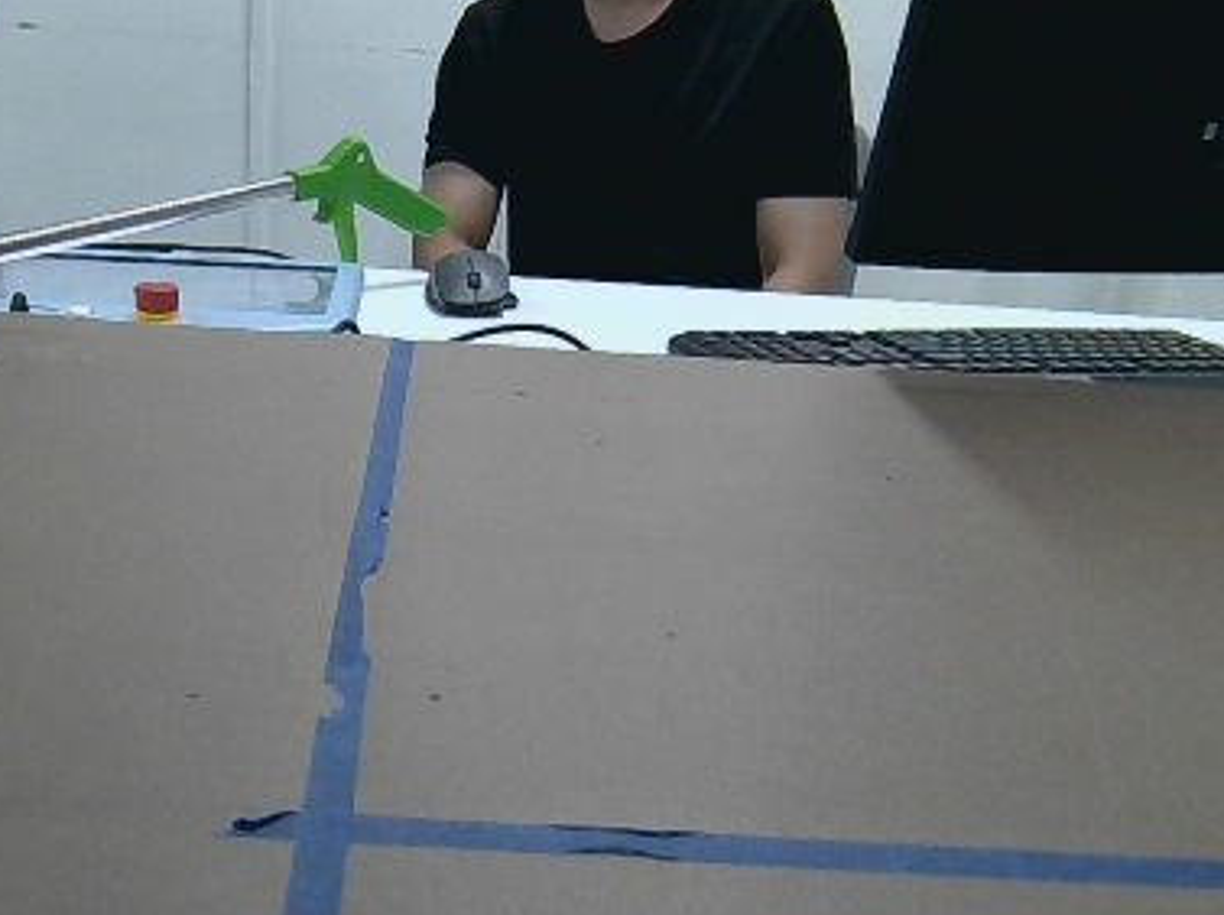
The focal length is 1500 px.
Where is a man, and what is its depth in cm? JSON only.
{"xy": [650, 92], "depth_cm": 158.2}
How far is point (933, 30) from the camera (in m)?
0.656
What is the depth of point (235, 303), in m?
1.019
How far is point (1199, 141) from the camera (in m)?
0.726
